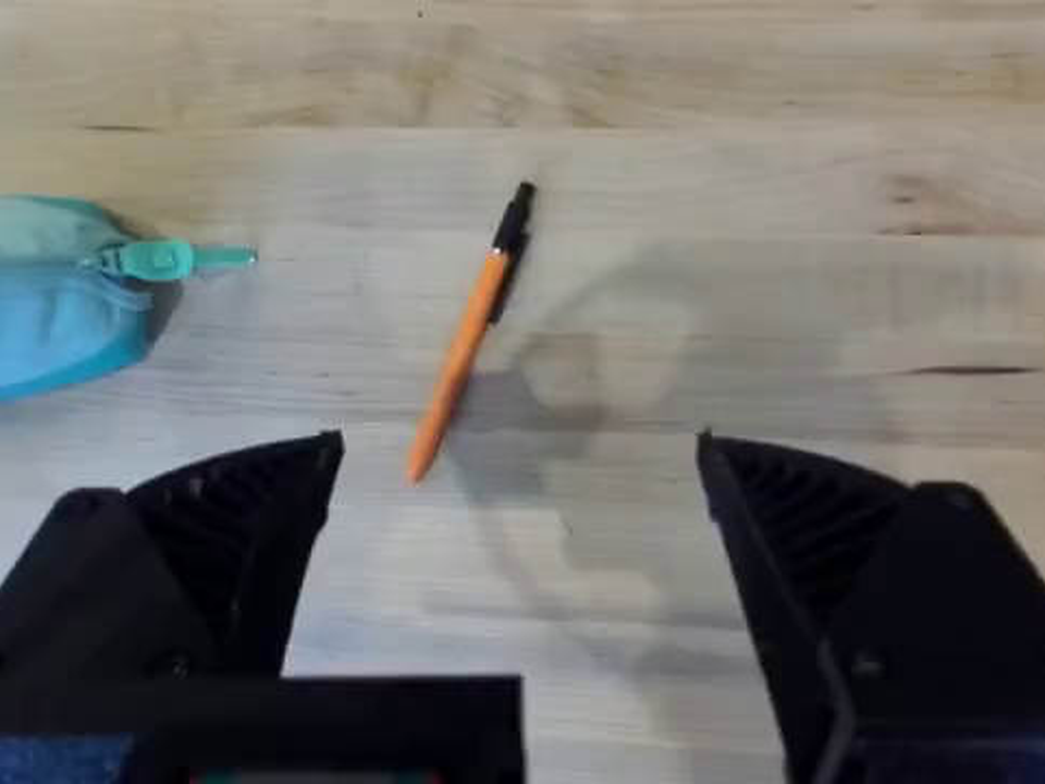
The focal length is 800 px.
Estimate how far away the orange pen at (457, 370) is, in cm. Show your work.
True size ≈ 14.5 cm
Edges: (411, 481), (533, 188)
Size in pixels = √((533 − 411)² + (481 − 188)²) = 317 px
Depth = focal length × true size / size in pixels = 800 × 14.5 / 317 = 36.6 cm
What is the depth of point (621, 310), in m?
0.361
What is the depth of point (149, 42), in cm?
37.6
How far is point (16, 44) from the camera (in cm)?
38.3
